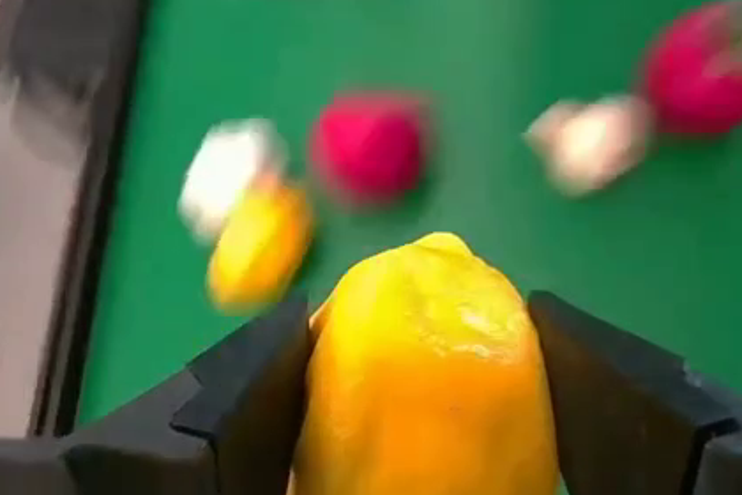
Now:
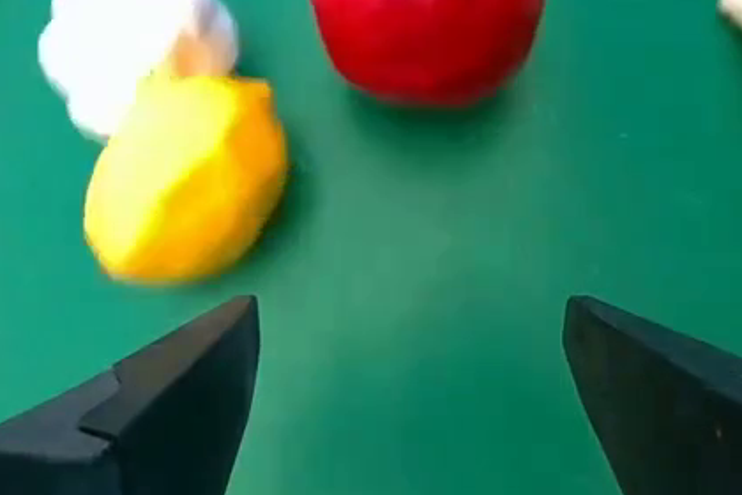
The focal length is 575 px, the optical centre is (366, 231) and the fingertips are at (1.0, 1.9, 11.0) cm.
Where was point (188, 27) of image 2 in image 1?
[260, 167]
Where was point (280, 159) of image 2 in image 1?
[307, 231]
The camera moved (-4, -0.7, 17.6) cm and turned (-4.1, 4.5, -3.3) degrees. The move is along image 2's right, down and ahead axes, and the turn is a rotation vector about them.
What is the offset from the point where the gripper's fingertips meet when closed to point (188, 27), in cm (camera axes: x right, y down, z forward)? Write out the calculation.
In image 1: (260, 167)
Lens distortion: small
With the camera's turn undone = (260, 167) rotated by (4.1, -4.5, 3.3) degrees = (216, 116)
Shift in y = 116 - 27 = 89 px
Pixels from centre = 116 - 231 = -115 px
Depth = (focal length * move down - pixels from centre * move ahead) / shift = (575 * (-0.7) - (-115) * 17.6) / 89 = (-402.5 - (-2024)) / 89 = 1621.5 / 89 = 18.2 cm
Right of the camera = (x - centre x) * depth / focal length = (188 - 366) * 18.2 / 575 = -5.6 cm
Down from the camera = (y - centre y) * depth / focal length = (27 - 231) * 18.2 / 575 = -6.5 cm
From the fingertips = (right, down, depth) - fingertips = (-5.6, -6.5, 18.2) - (1.0, 1.9, 11.0) = (-6.6, -8.4, 7.2) cm
If I closed now, would that point be between the fingertips? no
